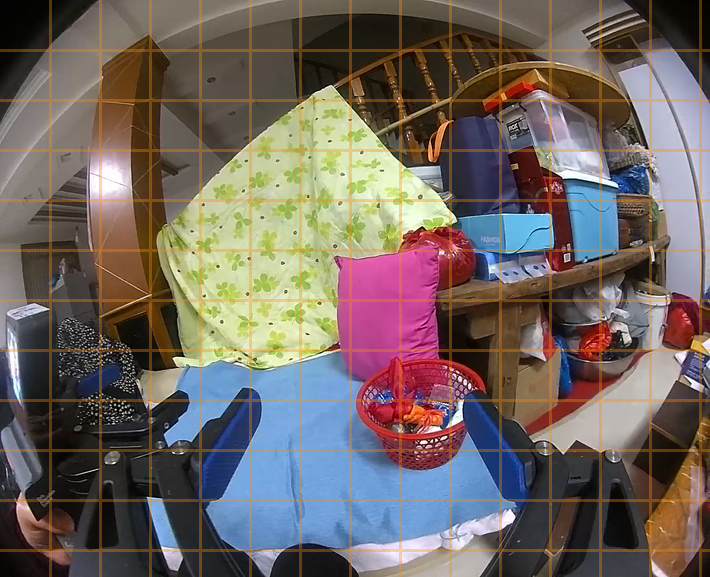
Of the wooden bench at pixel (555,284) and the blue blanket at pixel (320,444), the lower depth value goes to the blue blanket.
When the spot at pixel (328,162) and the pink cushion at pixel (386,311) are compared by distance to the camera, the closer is the pink cushion at pixel (386,311).
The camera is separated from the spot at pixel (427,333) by 61.5 centimetres.
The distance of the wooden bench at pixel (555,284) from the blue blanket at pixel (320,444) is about 80.3 centimetres.
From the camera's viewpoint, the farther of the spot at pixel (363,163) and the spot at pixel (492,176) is the spot at pixel (363,163).
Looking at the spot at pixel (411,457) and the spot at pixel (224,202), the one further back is the spot at pixel (224,202).
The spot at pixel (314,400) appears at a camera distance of 76.4 centimetres.
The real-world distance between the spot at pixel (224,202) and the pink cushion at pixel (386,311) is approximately 112.8 centimetres.
